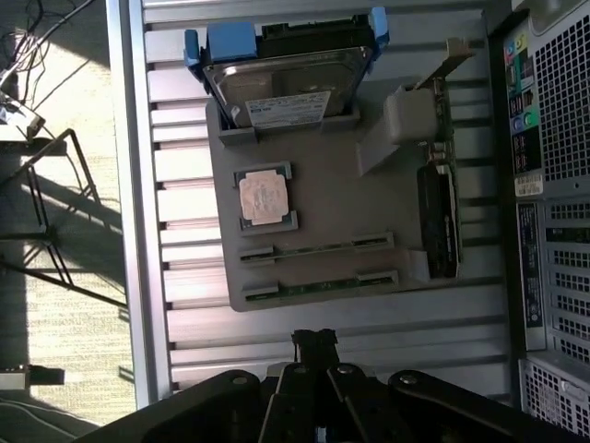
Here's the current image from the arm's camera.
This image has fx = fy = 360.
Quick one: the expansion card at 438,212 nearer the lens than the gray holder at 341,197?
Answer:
Yes
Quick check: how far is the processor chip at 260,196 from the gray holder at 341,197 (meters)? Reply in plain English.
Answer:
Measured in 3D, the distance from the processor chip at 260,196 to the gray holder at 341,197 is 0.08 meters.
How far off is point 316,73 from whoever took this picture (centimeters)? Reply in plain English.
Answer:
In camera coordinates, point 316,73 has a depth of 23 centimeters.
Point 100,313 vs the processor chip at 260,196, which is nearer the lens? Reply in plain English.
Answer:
Comparing point 100,313 and the processor chip at 260,196, the smaller distance from the camera belongs to the processor chip at 260,196.
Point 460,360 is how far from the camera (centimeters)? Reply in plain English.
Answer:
From where the picture was taken, point 460,360 is about 36 centimeters away.
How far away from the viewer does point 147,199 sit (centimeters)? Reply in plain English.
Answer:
Point 147,199 has a depth from the camera of 36 centimeters.
